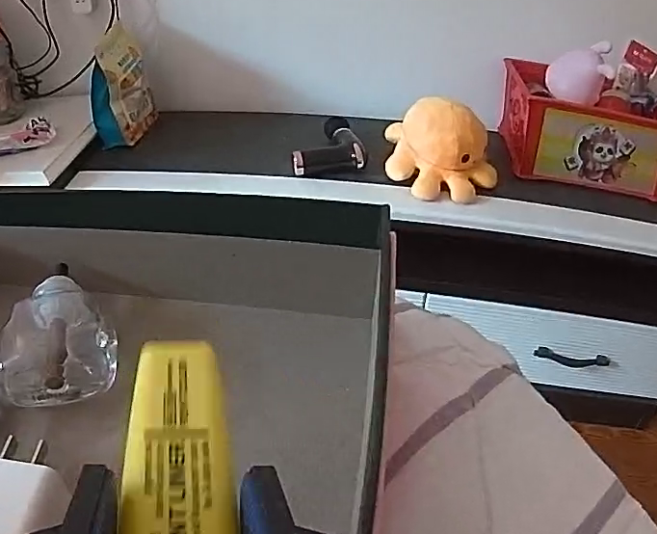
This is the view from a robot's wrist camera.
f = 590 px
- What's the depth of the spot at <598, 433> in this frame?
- Looks like 111cm.
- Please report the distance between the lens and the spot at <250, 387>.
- 22cm.
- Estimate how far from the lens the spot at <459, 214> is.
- About 94cm.
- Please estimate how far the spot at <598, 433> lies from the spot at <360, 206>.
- It comes to 110cm.
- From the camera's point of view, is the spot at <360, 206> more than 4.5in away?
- Yes
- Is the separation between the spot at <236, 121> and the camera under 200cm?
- Yes
